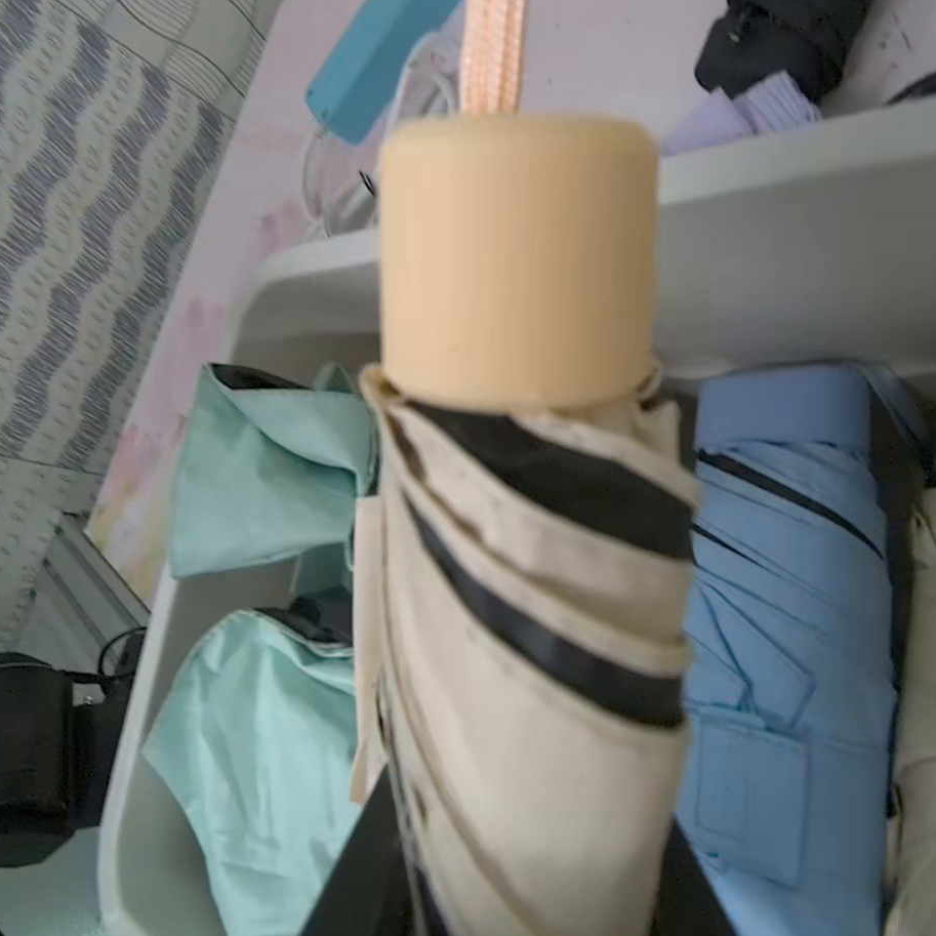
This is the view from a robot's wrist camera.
1 cm of clearance, enough for the smooth peach cylindrical handle located at 516,197? Reply YES or NO. NO
